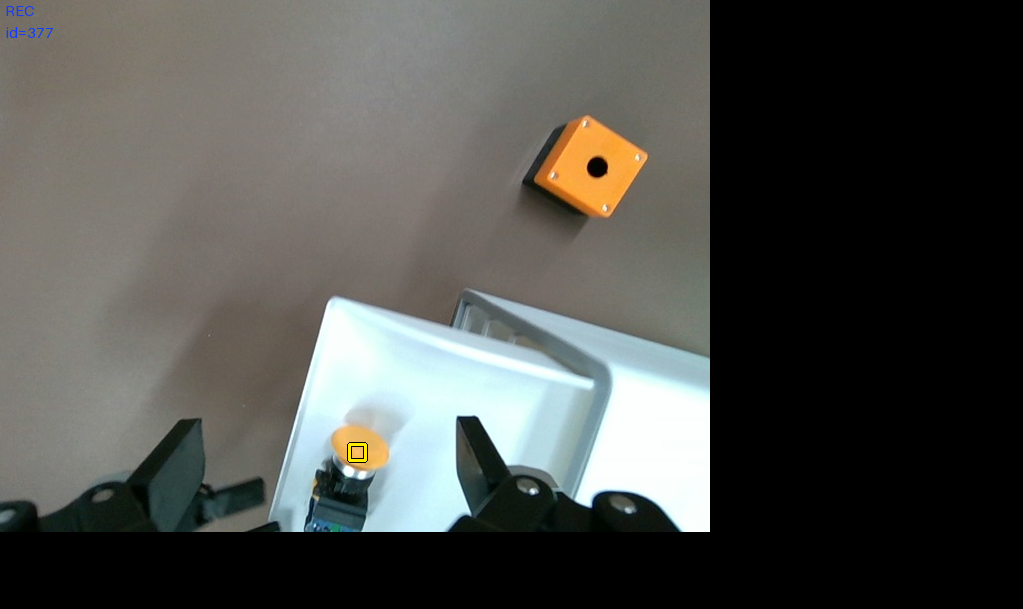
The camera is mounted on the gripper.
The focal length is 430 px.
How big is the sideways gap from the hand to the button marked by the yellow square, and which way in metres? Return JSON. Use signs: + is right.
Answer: {"right_m": 0.01}
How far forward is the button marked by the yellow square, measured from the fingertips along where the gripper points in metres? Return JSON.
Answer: {"result_m": 0.09}
